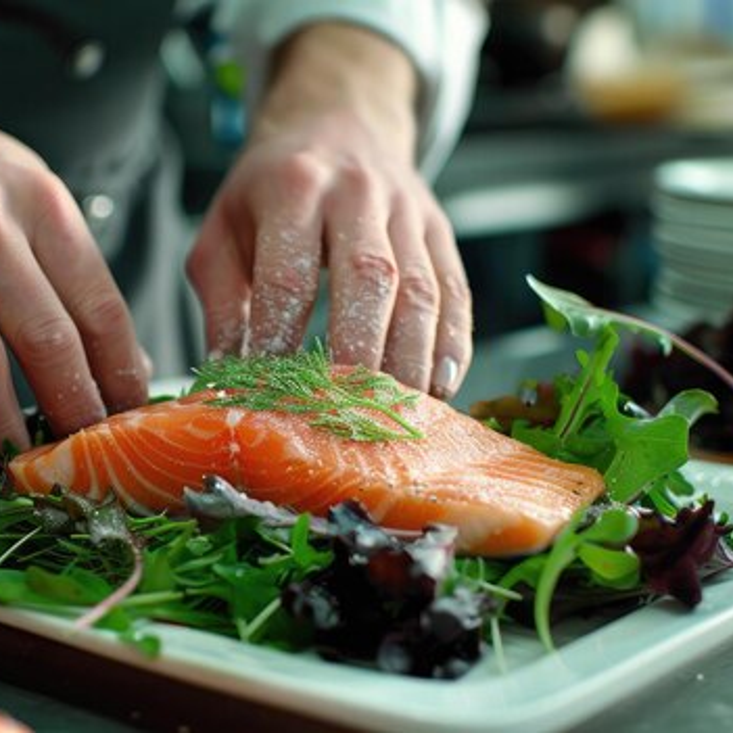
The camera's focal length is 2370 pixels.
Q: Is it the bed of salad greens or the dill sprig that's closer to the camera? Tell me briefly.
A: Looks like the bed of salad greens.
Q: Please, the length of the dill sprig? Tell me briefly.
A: About 7 centimeters, I think.
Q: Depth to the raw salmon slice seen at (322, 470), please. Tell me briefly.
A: Looks like 69 centimeters.
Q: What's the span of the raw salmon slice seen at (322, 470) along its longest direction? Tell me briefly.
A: Approximately 17 centimeters.
